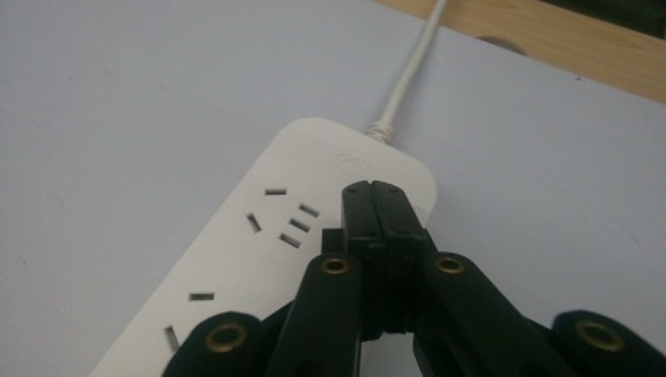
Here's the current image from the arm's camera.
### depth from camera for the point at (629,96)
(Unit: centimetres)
20.5 centimetres

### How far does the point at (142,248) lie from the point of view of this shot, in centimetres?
14.5 centimetres

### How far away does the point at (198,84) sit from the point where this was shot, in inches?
7.7 inches

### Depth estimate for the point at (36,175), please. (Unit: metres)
0.161 metres

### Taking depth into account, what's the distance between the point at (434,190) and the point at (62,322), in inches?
6.0 inches

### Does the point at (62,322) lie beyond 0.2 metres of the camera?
No

